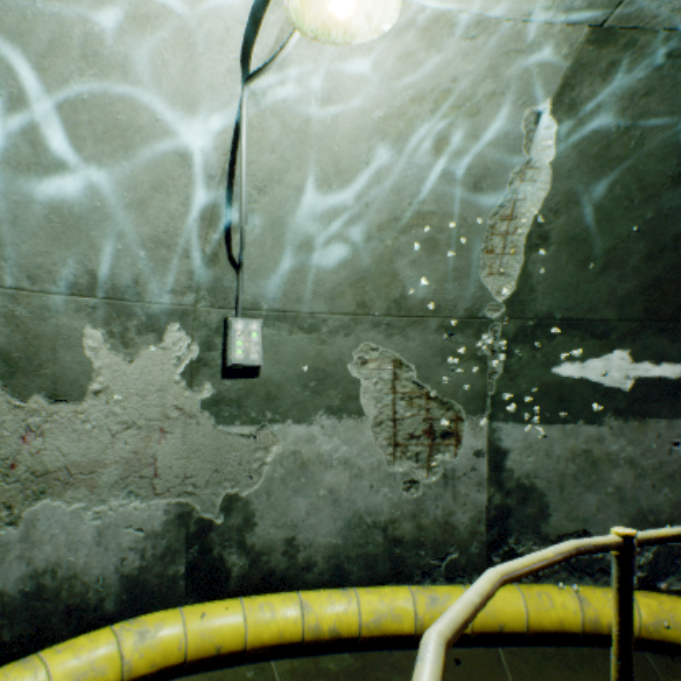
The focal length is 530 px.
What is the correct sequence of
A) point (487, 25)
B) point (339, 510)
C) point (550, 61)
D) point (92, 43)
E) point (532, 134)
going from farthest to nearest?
point (339, 510)
point (532, 134)
point (550, 61)
point (487, 25)
point (92, 43)

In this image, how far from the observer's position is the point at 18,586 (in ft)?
11.2

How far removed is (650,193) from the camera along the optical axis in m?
4.44

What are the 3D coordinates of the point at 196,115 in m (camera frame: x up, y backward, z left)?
(1.45, -3.49, 0.94)

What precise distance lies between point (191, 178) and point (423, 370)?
254 centimetres

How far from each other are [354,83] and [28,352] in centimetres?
282

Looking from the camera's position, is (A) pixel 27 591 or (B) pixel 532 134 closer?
(A) pixel 27 591

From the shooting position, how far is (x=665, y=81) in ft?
12.2

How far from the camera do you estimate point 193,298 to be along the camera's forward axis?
416cm

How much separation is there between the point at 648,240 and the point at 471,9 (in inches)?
107

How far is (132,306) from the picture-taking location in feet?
12.9

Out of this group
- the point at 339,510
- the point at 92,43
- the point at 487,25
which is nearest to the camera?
the point at 92,43

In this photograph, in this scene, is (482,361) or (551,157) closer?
(551,157)

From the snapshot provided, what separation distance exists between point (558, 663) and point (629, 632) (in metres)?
3.46

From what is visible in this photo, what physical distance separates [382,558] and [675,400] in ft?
10.3

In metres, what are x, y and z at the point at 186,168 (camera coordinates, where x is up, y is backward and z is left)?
(1.18, -3.71, 1.08)

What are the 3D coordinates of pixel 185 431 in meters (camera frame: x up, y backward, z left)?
(-0.75, -4.18, 1.26)

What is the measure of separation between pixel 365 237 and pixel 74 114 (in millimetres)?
2255

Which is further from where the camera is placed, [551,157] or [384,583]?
[384,583]

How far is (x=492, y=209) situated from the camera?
4.47 metres

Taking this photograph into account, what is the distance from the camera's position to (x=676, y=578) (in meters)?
4.95

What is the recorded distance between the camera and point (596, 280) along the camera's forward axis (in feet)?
15.8

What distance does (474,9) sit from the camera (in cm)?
305
